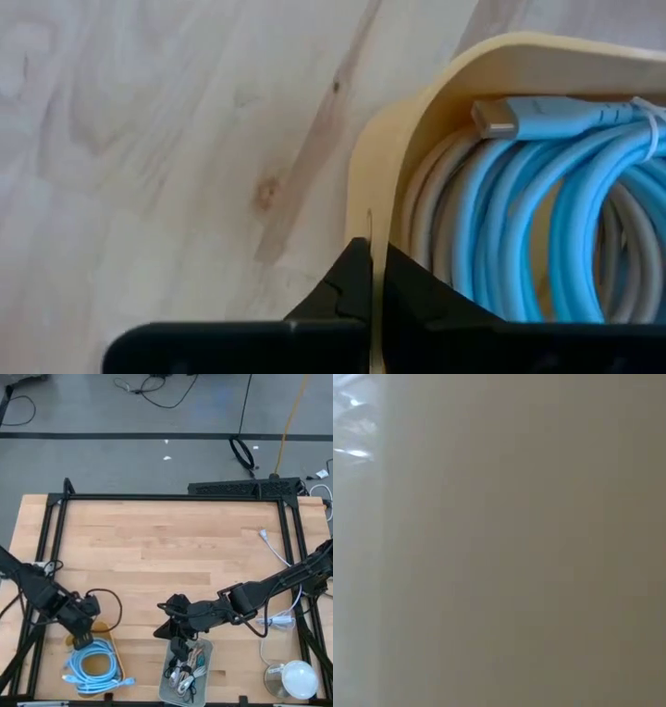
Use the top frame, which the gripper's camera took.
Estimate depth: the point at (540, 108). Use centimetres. 11.3
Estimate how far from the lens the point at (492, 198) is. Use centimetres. 12.2
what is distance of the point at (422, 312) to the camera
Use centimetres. 6.2
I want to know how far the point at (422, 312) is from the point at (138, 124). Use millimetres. 126
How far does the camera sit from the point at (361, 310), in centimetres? 6.2
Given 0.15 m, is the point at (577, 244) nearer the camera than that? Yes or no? Yes.
